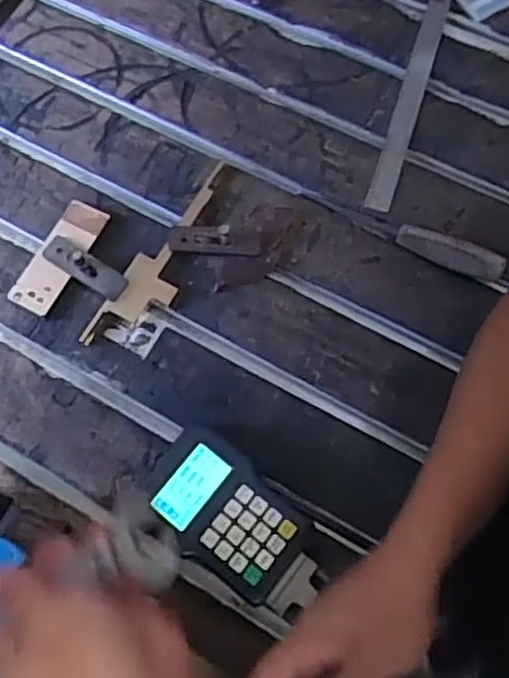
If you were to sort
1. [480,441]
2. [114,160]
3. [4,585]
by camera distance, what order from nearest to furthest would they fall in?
[4,585] < [480,441] < [114,160]

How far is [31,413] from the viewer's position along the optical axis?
67.7 centimetres

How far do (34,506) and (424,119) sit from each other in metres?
0.589

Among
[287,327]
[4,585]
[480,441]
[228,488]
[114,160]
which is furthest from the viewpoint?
[114,160]

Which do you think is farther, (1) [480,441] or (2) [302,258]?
(2) [302,258]

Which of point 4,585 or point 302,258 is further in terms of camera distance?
point 302,258

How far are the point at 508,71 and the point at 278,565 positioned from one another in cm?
61.9

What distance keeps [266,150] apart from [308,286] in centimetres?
17.2

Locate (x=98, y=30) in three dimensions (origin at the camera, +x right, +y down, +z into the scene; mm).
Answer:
(-195, -386, 832)

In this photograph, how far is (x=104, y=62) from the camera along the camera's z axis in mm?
812

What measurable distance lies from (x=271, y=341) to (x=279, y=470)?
130 mm

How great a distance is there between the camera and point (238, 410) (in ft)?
2.217

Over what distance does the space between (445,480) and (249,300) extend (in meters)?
0.339

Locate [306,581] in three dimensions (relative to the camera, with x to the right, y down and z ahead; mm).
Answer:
(44, 210, 599)

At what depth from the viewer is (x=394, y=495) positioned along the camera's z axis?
641mm

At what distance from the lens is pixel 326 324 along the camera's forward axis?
699 mm

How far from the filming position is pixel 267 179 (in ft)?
2.483

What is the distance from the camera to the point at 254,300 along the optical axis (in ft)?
2.307

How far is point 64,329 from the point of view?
2.313 feet

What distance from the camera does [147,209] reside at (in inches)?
29.64

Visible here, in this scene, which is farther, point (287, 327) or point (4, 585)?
point (287, 327)

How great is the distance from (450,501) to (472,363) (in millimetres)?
85

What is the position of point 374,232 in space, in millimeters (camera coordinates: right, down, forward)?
(129, -114, 729)
